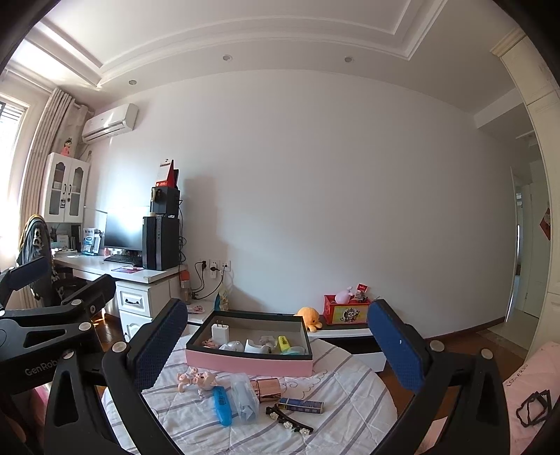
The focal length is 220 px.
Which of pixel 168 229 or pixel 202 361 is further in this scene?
pixel 168 229

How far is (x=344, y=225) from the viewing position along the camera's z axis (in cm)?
158.7

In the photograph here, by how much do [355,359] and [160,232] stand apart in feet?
4.359

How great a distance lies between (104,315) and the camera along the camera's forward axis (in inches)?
68.13

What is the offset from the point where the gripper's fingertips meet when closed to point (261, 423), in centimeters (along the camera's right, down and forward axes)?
(-2.5, 26.4, 12.7)

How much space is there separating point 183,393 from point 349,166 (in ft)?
5.669

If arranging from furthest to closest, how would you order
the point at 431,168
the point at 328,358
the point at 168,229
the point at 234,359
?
the point at 431,168 → the point at 168,229 → the point at 328,358 → the point at 234,359

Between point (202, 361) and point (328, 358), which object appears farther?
point (328, 358)

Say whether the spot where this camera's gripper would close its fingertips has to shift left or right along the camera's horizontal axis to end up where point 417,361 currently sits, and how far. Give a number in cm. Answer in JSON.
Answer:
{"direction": "right", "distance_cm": 5.1}

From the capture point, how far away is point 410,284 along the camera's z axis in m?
1.566

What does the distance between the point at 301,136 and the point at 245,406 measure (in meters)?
1.746

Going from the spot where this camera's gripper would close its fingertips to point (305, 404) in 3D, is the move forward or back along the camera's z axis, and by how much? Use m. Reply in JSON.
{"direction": "forward", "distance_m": 0.167}

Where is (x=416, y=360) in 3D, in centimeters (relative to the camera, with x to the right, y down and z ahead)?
(5.2, 4.5, 5.8)

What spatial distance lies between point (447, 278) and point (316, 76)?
7.481ft

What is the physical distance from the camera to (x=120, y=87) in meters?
1.472

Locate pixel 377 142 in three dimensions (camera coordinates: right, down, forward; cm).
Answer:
(86.6, -83.0, 157.3)

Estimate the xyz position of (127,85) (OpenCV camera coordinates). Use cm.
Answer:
(-164.4, -170.3, 147.9)

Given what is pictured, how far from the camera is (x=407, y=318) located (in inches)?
61.78

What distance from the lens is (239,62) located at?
148.0cm

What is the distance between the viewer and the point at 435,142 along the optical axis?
153.7 cm

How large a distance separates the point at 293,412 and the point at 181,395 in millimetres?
207

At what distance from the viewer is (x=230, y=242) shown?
1.615 meters

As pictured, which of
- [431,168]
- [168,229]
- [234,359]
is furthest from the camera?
[431,168]

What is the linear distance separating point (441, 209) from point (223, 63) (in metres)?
2.445

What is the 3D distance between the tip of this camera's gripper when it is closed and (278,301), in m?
1.536

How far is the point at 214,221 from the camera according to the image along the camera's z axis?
1.620m
